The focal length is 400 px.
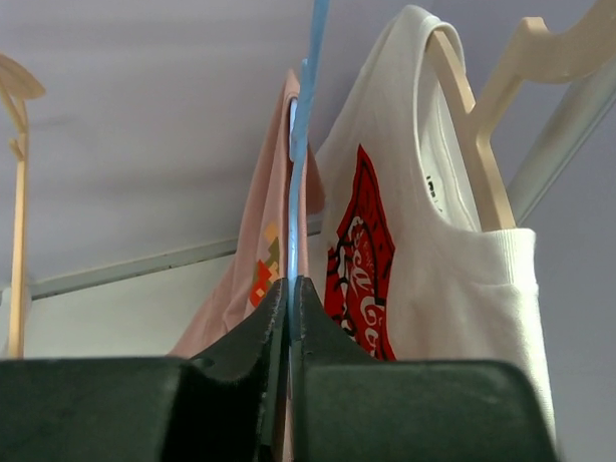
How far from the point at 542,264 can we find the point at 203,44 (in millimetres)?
393

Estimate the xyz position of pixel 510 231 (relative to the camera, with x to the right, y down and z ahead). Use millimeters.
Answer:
(82, 0, 161)

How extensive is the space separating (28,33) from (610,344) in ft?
1.835

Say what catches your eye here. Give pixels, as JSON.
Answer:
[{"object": "stiffer blue wire hanger", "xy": [298, 163]}]

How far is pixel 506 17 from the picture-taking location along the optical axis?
34.9 centimetres

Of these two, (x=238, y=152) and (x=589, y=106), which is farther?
(x=238, y=152)

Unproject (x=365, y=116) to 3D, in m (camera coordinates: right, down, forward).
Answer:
(0.057, -0.113, 0.394)

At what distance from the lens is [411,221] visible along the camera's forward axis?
0.272m

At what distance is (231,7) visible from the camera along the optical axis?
0.375 metres

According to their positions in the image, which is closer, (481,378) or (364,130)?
(481,378)

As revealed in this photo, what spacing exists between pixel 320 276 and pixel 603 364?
1.058 feet

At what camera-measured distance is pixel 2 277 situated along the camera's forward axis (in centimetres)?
55.4

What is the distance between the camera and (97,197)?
1.657 feet

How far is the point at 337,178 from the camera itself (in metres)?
0.495

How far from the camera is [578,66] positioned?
0.129 metres

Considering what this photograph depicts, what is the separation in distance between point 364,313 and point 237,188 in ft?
0.884

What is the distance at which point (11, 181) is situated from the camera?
1.472ft

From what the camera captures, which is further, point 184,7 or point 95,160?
point 95,160
